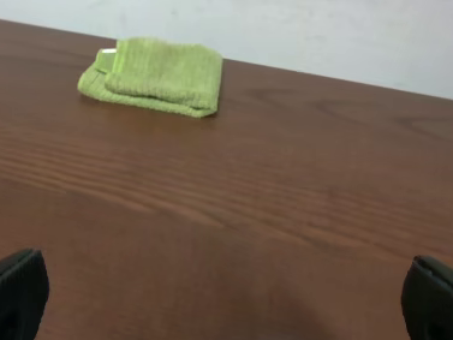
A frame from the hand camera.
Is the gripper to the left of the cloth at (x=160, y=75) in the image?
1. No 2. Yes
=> 1. No
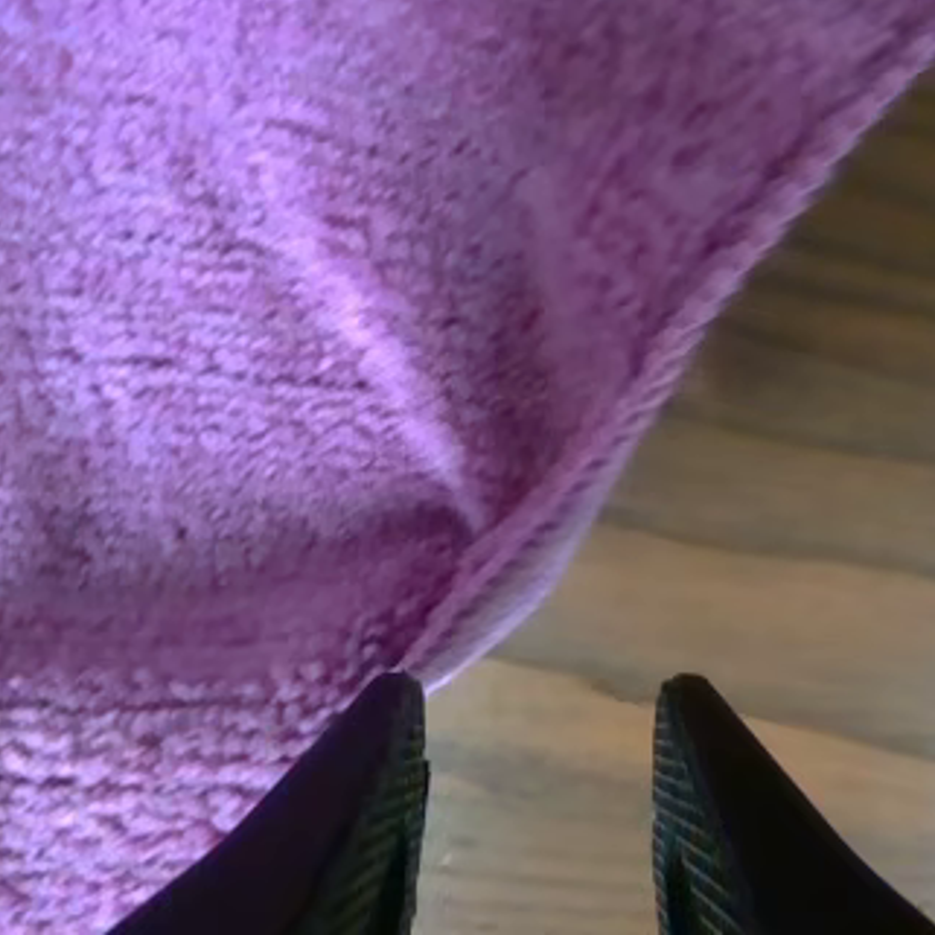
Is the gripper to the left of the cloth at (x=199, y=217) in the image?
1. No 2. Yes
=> 1. No
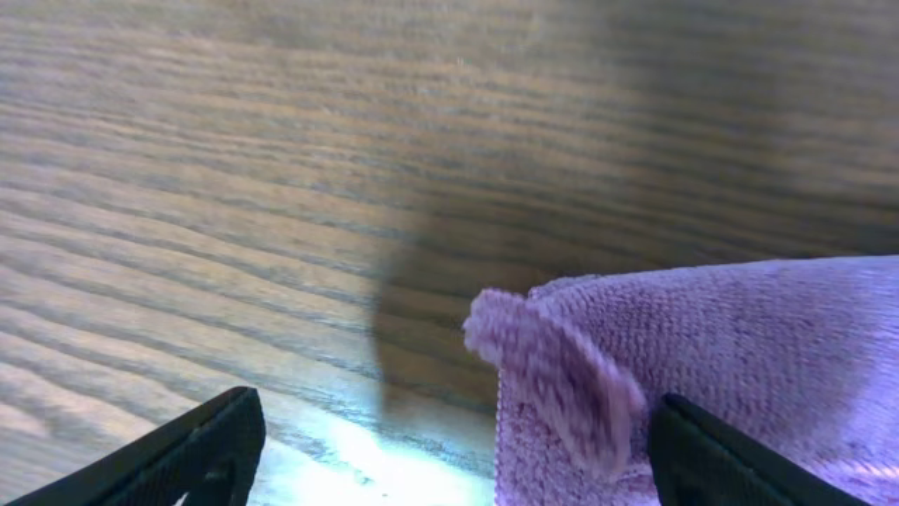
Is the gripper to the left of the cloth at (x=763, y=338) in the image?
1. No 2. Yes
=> 2. Yes
